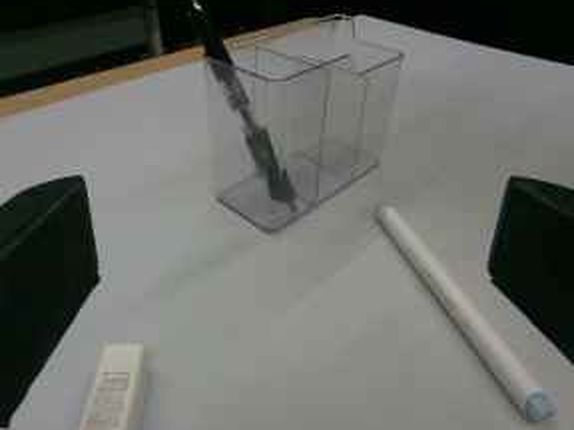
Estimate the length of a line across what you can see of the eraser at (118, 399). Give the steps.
Physical span ≈ 2.0 cm
Opposite edges: (90, 395), (141, 404)
Apparent span = √((141 − 90)² + (404 − 395)²) = 52 px
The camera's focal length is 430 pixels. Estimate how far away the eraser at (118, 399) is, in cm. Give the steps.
Distance = focal length × physical span / apparent span = 430 × 2.0 / 52 = 16.5 cm
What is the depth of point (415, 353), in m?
0.210
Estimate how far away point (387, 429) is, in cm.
18.1
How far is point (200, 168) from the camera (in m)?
0.341
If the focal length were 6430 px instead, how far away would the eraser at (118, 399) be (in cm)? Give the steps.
Distance = focal length × physical span / apparent span = 6430 × 2.0 / 52 = 247.3 cm
